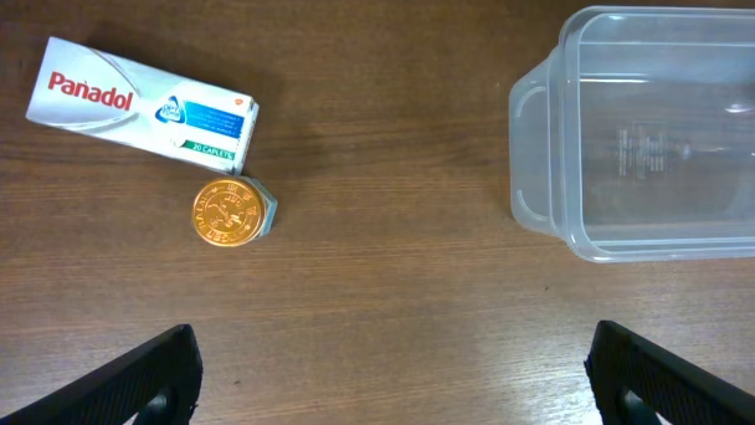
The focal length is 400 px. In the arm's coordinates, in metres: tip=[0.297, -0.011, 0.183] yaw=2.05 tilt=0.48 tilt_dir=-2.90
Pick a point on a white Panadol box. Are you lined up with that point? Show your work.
White Panadol box: at (106, 97)
Where the gripper would land: (363, 252)
Error right in the image ≈ -0.156 m
Error up in the image ≈ 0.097 m
Image right, in the arm's axes = (cos(yaw), sin(yaw)) = (cos(2.05), sin(2.05)) = (-0.461, 0.887)
Image up, in the arm's axes = (-sin(yaw), cos(yaw)) = (-0.887, -0.461)
Move = error right * image right + error up * image up = -0.156 * (-0.461, 0.887) + 0.097 * (-0.887, -0.461) = (-0.014, -0.183) m
Goal = tip + move = (0.297, -0.011) + (-0.014, -0.183) = (0.283, -0.194) m
Distance to move = sqrt((-0.014)^2 + (-0.183)^2) = 0.184 m
Lined up (within 0.02 m)? 0.184 >= 0.02, so no
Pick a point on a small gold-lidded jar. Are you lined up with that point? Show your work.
Small gold-lidded jar: at (232, 203)
Where the gripper would land: (363, 252)
Error right in the image ≈ -0.076 m
Error up in the image ≈ 0.034 m
Image right, in the arm's axes = (cos(yaw), sin(yaw)) = (cos(2.05), sin(2.05)) = (-0.461, 0.887)
Image up, in the arm's axes = (-sin(yaw), cos(yaw)) = (-0.887, -0.461)
Move = error right * image right + error up * image up = -0.076 * (-0.461, 0.887) + 0.034 * (-0.887, -0.461) = (0.005, -0.083) m
Goal = tip + move = (0.297, -0.011) + (0.005, -0.083) = (0.302, -0.094) m
Distance to move = sqrt(0.005^2 + (-0.083)^2) = 0.083 m
Lined up (within 0.02 m)? 0.083 >= 0.02, so no
